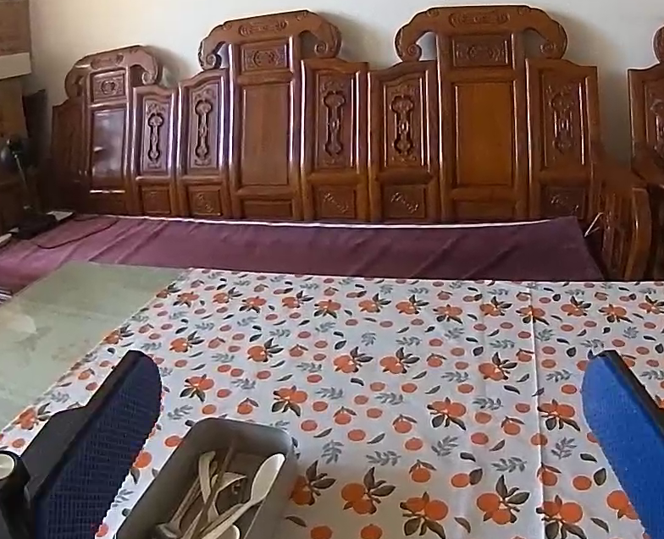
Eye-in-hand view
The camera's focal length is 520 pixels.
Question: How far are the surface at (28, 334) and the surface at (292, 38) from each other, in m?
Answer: 1.208 meters

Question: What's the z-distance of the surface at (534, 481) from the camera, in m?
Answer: 0.495 meters

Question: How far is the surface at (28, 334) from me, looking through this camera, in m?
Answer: 0.873 meters

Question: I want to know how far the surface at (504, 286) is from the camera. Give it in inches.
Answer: 35.6 inches

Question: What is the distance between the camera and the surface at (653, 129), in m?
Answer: 1.290 meters

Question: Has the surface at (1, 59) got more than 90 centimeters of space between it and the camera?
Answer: yes

